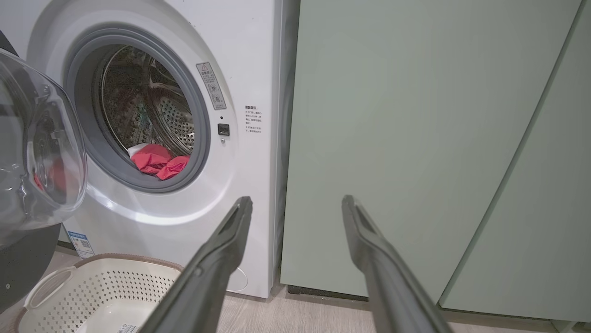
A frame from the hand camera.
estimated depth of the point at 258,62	38.1 cm
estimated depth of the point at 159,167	61.4 cm
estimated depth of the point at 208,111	45.0 cm
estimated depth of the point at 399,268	7.0 cm
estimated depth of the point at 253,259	58.3 cm
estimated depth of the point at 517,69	35.1 cm
